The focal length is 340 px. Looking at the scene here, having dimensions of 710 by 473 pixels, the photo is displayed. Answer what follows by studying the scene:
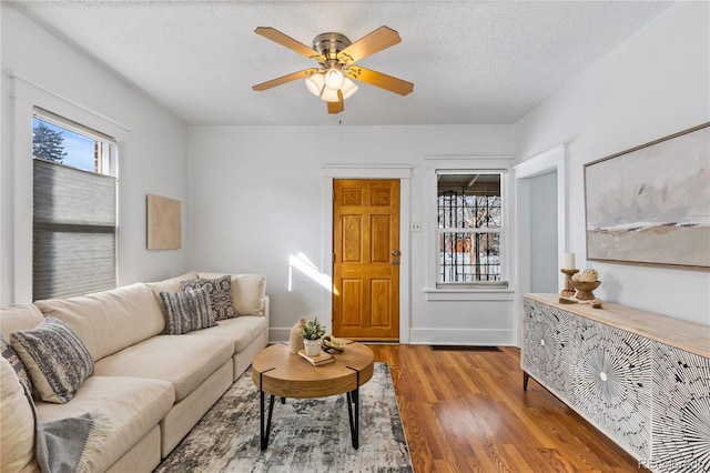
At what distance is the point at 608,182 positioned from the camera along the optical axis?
2525 mm

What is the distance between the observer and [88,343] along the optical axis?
2.19 meters

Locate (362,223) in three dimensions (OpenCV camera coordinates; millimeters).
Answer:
(90, -160, 4285)

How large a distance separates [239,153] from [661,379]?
169 inches

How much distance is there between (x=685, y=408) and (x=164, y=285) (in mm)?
3671

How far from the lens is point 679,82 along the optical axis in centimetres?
200

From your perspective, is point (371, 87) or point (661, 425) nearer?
point (661, 425)

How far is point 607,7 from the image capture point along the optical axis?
80.4 inches

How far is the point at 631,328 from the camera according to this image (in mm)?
1785

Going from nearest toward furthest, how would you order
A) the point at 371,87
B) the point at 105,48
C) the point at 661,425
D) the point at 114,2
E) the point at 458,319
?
1. the point at 661,425
2. the point at 114,2
3. the point at 105,48
4. the point at 371,87
5. the point at 458,319

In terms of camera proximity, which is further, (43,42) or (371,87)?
(371,87)

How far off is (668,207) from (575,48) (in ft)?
4.28

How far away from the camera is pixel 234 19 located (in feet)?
7.09

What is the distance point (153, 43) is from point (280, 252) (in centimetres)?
245

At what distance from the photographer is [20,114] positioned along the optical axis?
2.09 meters

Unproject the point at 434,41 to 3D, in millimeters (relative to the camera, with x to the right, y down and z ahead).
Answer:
(554, -1359, 2385)

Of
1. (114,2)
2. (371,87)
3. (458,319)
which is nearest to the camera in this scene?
(114,2)

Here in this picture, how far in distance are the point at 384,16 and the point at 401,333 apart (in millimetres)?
3335

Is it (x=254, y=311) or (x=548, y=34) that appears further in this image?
(x=254, y=311)

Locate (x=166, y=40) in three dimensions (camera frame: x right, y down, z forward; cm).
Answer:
(-132, -138, 240)

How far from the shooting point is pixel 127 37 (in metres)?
2.37

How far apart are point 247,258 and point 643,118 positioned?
3.95 metres

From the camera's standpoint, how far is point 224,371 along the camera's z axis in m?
2.75
